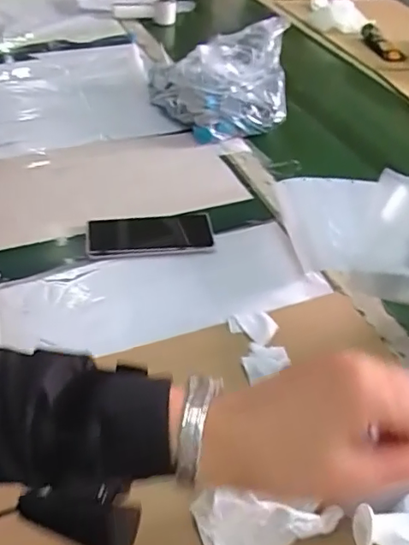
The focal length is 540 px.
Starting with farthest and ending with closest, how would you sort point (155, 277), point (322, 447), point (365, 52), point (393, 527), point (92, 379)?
point (365, 52) → point (155, 277) → point (393, 527) → point (92, 379) → point (322, 447)

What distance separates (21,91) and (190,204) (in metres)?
0.47

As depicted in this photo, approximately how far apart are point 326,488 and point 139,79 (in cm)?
88.9

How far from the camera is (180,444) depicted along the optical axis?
0.939ft

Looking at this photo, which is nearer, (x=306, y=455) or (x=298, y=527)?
(x=306, y=455)

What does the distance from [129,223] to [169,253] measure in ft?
0.25

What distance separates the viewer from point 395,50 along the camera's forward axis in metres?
1.26

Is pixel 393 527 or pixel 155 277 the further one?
pixel 155 277

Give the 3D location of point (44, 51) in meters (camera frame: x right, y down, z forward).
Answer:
(-0.356, -0.490, 1.169)

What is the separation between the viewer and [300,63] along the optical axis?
4.396 feet

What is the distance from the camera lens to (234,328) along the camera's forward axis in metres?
0.58

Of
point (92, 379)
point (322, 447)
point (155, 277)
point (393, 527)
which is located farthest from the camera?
point (155, 277)

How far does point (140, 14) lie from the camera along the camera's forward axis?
130.8 cm

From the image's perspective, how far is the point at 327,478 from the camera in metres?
0.28

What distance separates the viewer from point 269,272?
686 mm

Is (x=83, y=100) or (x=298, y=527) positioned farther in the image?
(x=83, y=100)

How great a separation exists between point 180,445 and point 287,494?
0.06m

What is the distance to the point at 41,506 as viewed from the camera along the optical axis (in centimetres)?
32.6

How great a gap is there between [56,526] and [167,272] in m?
0.36

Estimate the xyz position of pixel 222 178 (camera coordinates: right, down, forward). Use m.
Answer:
(0.026, -0.141, 0.804)

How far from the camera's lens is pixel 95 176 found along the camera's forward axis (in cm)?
78.0

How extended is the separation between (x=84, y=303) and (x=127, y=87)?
55.7 centimetres

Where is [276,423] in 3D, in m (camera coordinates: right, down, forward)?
(0.037, 0.078, 0.284)
